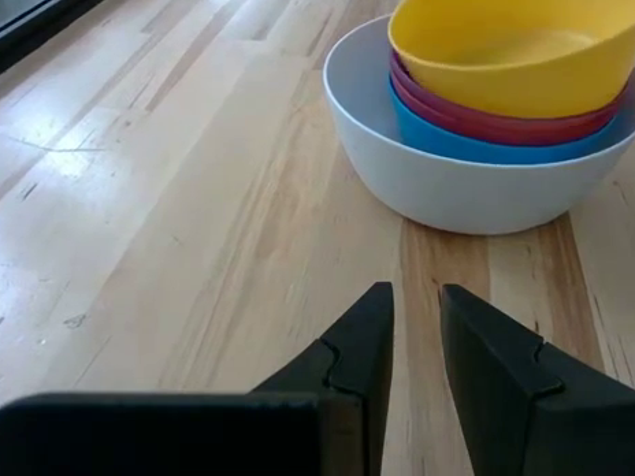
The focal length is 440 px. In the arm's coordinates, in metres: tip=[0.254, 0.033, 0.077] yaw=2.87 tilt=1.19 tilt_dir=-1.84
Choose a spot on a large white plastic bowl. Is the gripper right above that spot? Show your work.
Large white plastic bowl: pixel (471, 182)
Where the gripper would land: (408, 441)
Offset right in the picture ≈ 0.026 m
Offset up in the picture ≈ 0.079 m
Picture right, in the arm's axes = (cos(yaw), sin(yaw)) = (cos(2.87), sin(2.87)) = (-0.963, 0.268)
Picture up, in the arm's axes = (-sin(yaw), cos(yaw)) = (-0.268, -0.963)
Move = offset right * picture right + offset up * picture up = 0.026 * (-0.963, 0.268) + 0.079 * (-0.268, -0.963) = (-0.046, -0.069) m
New position = tip + move = (0.254, 0.033) + (-0.046, -0.069) = (0.208, -0.036) m
Length of the move = sqrt((-0.046)^2 + (-0.069)^2) = 0.083 m
Lined up (within 0.02 m)? 0.083 >= 0.02, so no
